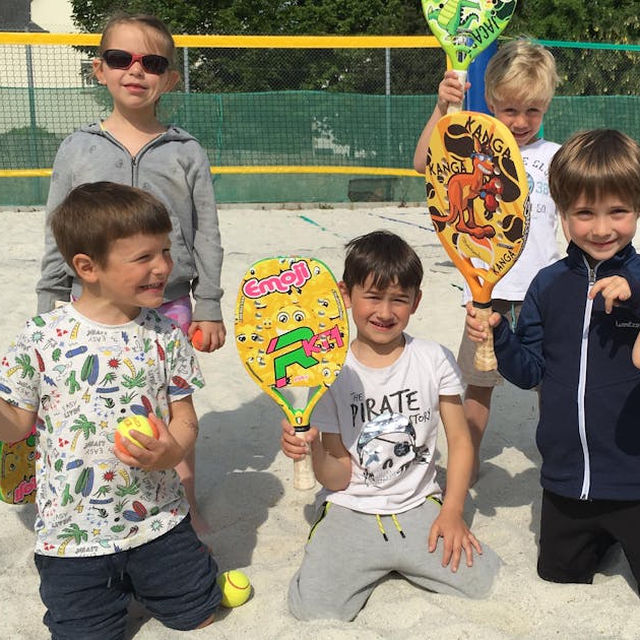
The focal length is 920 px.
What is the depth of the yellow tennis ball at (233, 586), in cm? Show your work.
Opposite edges: (232, 569), (232, 609)
Physical size ≈ 12.3 cm
Size in the image = 609 − 569 = 40 px
Depth = focal length × physical size ÷ size in the image = 920 × 12.3 ÷ 40 = 282.9 cm
